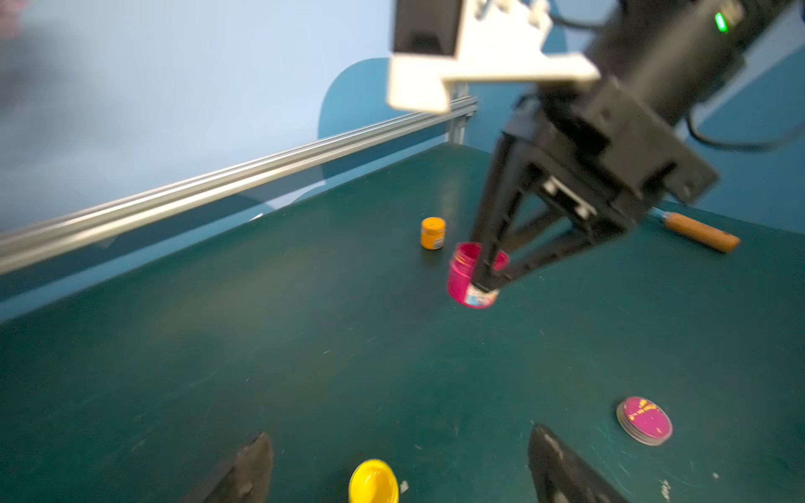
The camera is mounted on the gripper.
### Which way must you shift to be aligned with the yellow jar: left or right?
Left.

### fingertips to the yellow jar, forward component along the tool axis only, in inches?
1.9 inches.

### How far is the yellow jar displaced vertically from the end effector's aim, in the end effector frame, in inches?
Down 4.4 inches.

